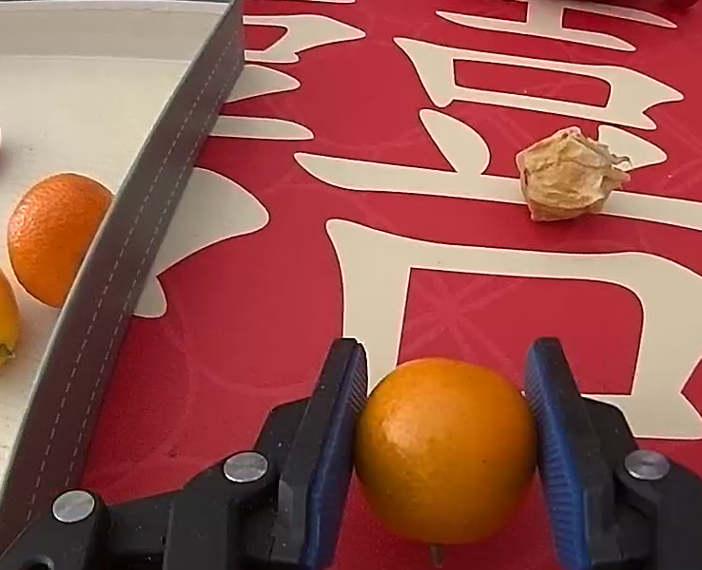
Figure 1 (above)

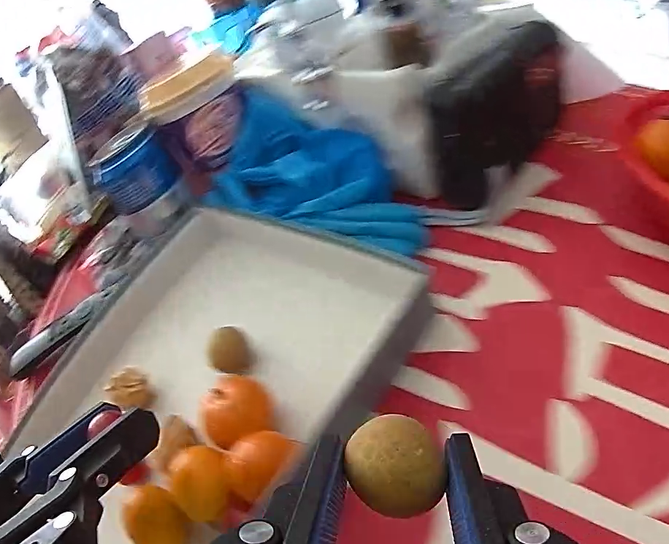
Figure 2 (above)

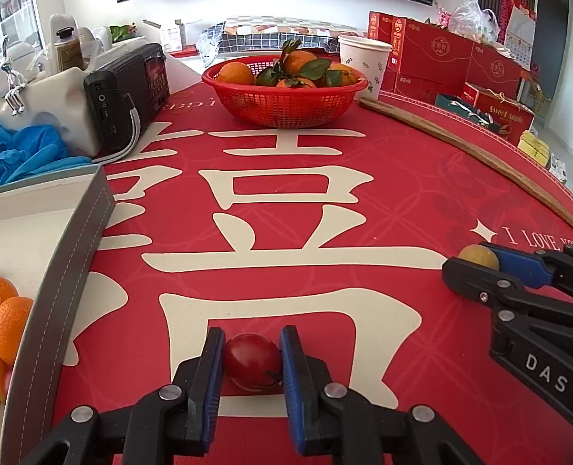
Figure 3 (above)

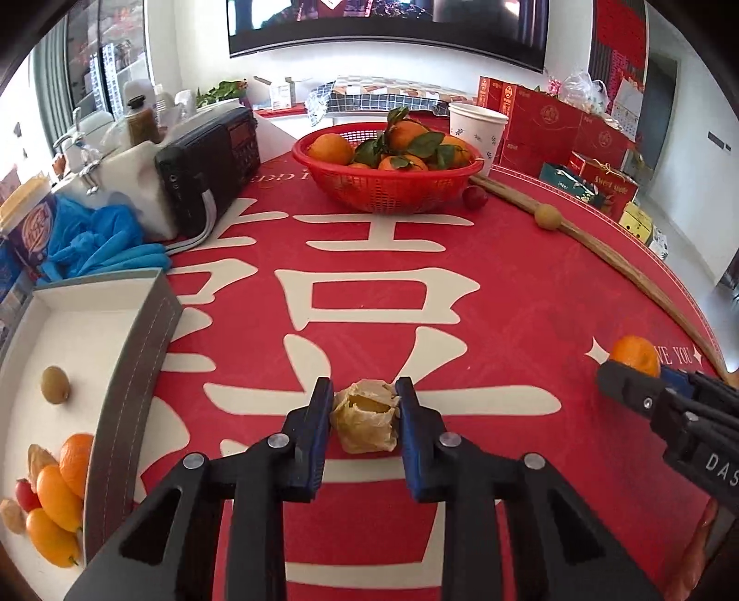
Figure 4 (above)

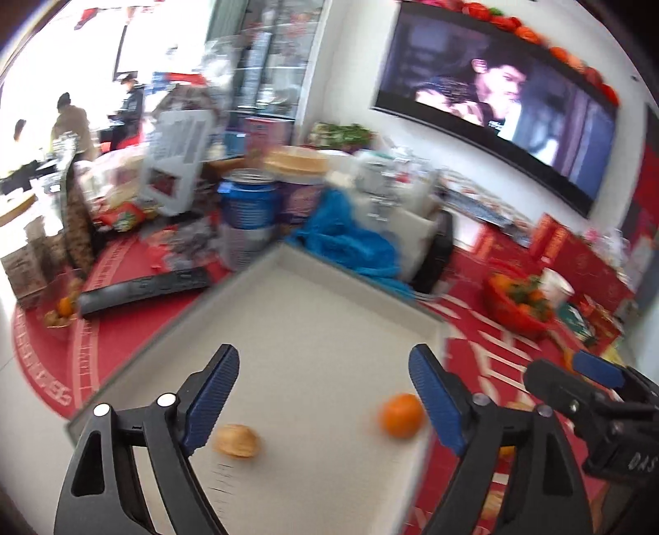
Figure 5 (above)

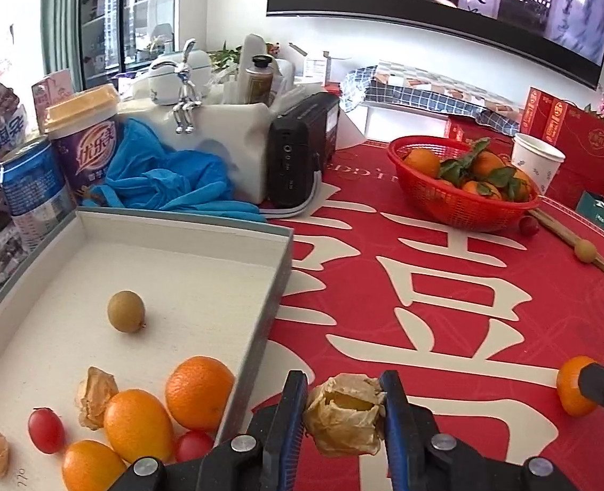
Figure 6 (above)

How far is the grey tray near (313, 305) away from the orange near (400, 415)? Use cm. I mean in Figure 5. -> Straight line: 14.6cm.
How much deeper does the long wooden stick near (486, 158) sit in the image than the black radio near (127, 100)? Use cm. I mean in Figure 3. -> Estimated 5.7cm.
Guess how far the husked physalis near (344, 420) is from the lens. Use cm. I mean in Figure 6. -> 8.6cm or so.
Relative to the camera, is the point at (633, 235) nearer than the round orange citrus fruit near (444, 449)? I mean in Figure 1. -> no
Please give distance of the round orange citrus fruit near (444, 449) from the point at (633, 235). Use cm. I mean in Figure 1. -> About 12.1cm, straight-line.
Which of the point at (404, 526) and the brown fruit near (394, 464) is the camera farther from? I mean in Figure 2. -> Farther: the point at (404, 526)
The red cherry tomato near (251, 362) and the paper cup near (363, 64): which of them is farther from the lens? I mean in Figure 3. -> The paper cup is more distant.
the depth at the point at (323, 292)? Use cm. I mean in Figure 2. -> About 27.4cm from the camera.
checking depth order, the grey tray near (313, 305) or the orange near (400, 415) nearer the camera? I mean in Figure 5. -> That's the orange.
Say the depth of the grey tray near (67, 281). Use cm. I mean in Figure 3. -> It's 12.0cm away.
